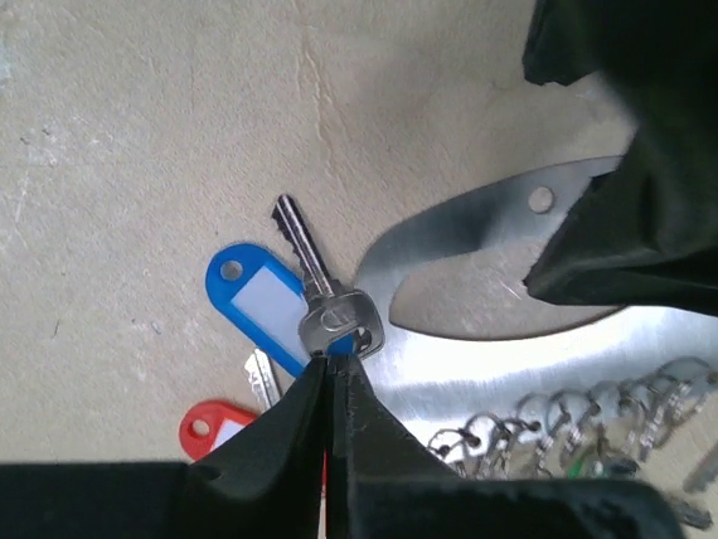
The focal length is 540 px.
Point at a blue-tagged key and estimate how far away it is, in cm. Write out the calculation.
Location: (255, 289)
Opposite edges: (242, 331), (294, 274)
Span in pixels = √((294 − 242)² + (331 − 274)²) = 77 px
Actual span ≈ 2.3 cm
Depth = focal length × actual span ÷ span in pixels = 540 × 2.3 ÷ 77 = 16.1 cm
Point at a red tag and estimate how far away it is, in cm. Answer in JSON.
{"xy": [213, 419], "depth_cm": 16.7}
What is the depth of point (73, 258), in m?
0.157
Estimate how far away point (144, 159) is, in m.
0.152
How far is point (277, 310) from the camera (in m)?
0.161
